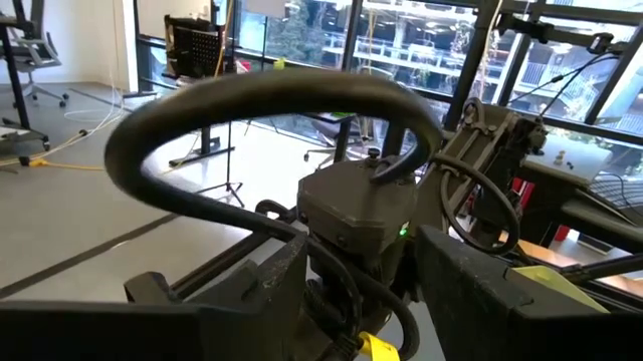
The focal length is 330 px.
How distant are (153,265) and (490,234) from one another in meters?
1.604

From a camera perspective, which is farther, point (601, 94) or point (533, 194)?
point (533, 194)

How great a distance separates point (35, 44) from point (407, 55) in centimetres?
359.1

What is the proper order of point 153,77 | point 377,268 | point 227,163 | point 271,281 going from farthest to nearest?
point 153,77 → point 227,163 → point 377,268 → point 271,281

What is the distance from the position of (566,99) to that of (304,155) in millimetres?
2376

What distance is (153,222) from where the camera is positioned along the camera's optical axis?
77.81 inches

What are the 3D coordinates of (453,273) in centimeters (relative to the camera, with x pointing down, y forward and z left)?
(2.2, 8.0, -3.2)

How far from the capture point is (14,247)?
1.609m

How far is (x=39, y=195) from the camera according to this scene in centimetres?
204.7

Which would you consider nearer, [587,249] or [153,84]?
[587,249]

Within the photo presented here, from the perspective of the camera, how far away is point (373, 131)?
9.301 ft

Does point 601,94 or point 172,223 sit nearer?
point 601,94

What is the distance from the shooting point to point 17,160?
93.52 inches

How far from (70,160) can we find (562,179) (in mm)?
3087

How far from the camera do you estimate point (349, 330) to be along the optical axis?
19.5 cm

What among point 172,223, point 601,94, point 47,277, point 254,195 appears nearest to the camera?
point 601,94

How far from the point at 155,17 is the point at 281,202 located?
2.861 metres

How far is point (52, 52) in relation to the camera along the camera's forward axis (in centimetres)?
326.6

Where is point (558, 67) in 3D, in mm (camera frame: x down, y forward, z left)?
(-1004, 2781, -2020)

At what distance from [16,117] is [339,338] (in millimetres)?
3788

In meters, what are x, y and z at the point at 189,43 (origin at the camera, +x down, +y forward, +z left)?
(-0.949, 2.184, 0.913)

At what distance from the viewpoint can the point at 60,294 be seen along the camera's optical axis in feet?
4.606

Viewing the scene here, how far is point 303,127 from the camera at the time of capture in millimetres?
3633
